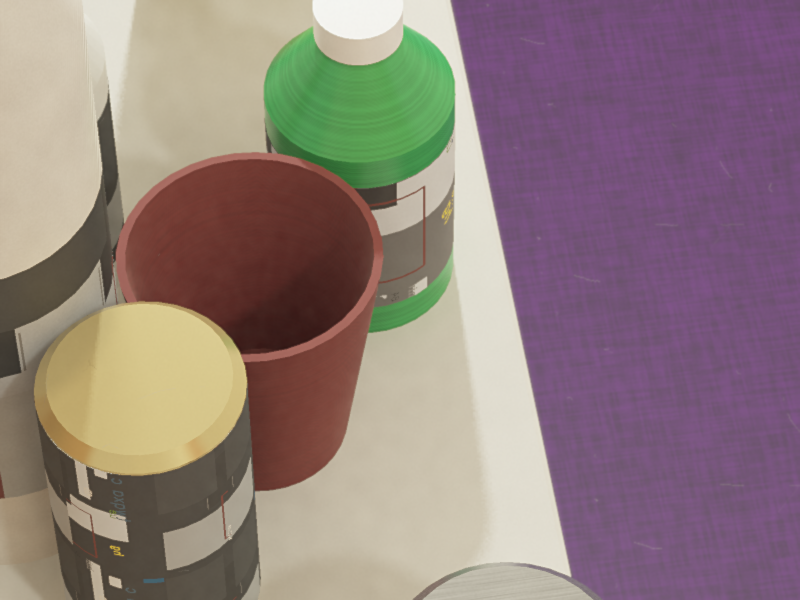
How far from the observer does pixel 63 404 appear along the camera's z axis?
1007 millimetres

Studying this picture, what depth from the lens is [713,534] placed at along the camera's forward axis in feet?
6.735

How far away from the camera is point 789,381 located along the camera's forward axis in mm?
2125

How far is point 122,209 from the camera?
117.9 cm

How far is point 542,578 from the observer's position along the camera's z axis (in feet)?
3.223

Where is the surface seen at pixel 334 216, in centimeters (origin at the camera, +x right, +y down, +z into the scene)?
(-2.2, -2.8, 110.7)

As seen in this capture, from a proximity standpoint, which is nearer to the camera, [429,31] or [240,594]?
[240,594]

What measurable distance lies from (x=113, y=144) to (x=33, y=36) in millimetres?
206

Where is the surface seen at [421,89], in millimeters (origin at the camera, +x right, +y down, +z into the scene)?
(7, -71, 1104)

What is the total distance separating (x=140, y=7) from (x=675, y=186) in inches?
39.17

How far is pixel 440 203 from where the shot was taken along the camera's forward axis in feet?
3.745

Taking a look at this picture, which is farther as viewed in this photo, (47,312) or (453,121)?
(453,121)

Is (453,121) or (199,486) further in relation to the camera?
(453,121)

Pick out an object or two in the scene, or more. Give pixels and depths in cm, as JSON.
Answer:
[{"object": "cup", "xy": [267, 290], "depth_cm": 114.7}, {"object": "bottle", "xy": [376, 137], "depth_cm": 109.9}]

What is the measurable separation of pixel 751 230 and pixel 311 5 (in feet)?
3.179

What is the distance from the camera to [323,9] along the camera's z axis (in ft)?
3.563

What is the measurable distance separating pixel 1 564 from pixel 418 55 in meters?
0.224

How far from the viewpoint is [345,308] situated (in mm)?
1126
